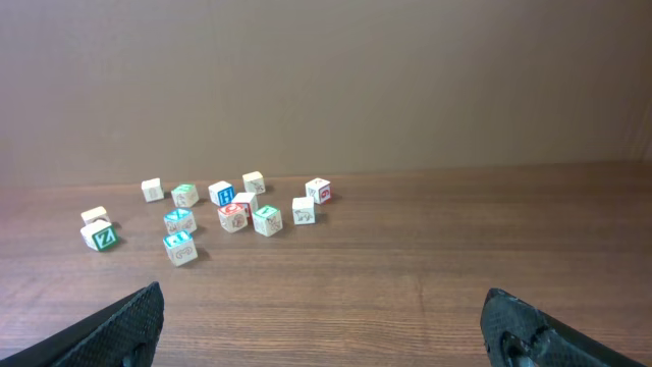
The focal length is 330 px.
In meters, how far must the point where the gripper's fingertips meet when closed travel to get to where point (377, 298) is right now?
0.267

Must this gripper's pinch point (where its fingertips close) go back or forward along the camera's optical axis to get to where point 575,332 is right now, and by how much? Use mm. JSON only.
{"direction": "back", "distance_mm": 28}

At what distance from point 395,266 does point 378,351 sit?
0.115 meters

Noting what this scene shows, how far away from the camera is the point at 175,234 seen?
1.388 ft

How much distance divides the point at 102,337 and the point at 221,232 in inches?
16.59

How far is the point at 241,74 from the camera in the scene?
56.5 cm

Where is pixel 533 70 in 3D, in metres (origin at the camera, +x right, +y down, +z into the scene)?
(0.339, -0.180, 0.527)

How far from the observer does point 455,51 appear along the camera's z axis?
523 mm

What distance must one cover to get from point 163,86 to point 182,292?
0.383 m

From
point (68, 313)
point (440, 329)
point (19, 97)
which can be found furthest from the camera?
point (19, 97)

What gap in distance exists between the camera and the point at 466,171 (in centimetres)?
59.1

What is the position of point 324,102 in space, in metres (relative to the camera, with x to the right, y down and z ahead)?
(0.003, -0.140, 0.577)

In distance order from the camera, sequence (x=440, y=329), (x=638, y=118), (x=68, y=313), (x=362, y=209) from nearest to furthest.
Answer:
(x=440, y=329) < (x=68, y=313) < (x=362, y=209) < (x=638, y=118)

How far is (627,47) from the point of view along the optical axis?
0.502 m

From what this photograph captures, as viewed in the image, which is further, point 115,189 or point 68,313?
point 115,189

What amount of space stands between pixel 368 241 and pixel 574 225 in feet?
0.872

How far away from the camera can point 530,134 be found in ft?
1.884

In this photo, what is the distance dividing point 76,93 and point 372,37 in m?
0.540

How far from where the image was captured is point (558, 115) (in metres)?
0.556

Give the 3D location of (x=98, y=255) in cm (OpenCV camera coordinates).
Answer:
(-30.9, 10.0, 45.0)

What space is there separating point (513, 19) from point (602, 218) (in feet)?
1.023

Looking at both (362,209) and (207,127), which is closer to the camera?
(362,209)

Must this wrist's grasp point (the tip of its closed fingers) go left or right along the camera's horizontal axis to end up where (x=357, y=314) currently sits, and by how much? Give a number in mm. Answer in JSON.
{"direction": "right", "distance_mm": 34}

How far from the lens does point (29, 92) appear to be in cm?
60.6

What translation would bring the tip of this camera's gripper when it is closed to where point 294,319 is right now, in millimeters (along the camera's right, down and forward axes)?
(-27, 100, 230)

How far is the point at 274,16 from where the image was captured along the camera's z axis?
20.44 inches

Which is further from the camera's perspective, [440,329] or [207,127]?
[207,127]
